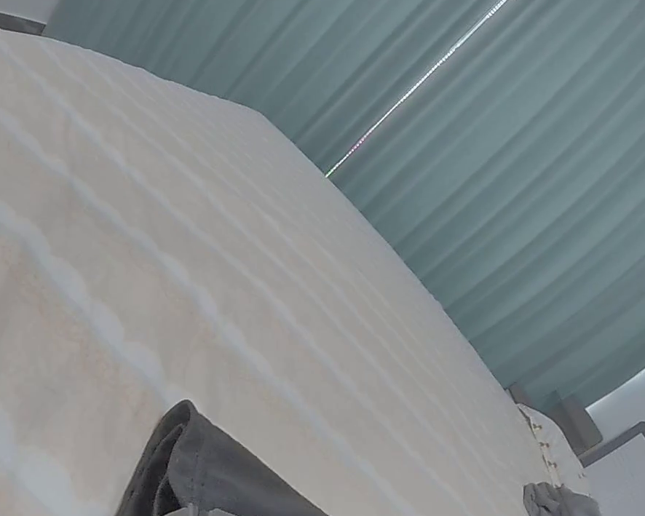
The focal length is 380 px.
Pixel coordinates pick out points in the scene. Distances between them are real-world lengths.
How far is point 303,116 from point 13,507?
66.00 inches

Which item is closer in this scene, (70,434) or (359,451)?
(70,434)

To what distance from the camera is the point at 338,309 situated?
0.44 m

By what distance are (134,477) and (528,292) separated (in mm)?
1839

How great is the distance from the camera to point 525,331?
1.71m

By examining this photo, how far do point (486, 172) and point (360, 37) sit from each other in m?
0.72

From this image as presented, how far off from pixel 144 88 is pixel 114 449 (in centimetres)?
55.2

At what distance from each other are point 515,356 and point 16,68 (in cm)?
202.0

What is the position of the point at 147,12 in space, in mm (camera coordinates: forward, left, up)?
(1539, 733, 1213)

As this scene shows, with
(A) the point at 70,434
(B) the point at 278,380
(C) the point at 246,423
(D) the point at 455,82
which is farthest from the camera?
(D) the point at 455,82

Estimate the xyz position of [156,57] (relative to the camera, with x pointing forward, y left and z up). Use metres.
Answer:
(1.602, 0.717, 0.984)

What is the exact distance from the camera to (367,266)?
2.446ft

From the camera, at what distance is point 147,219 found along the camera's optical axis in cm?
24.9

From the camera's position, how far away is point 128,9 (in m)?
1.54

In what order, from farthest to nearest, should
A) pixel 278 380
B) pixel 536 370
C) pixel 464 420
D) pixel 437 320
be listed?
pixel 536 370 → pixel 437 320 → pixel 464 420 → pixel 278 380

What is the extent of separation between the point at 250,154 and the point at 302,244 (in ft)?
0.87

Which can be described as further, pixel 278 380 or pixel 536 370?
pixel 536 370

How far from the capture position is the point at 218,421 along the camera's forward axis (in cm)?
17.5

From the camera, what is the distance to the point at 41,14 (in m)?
1.42

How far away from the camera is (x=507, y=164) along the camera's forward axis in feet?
5.07

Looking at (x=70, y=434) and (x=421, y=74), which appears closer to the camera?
(x=70, y=434)

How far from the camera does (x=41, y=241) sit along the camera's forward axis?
0.508 feet

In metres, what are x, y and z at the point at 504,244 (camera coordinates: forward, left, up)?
(1.626, -0.774, 0.075)
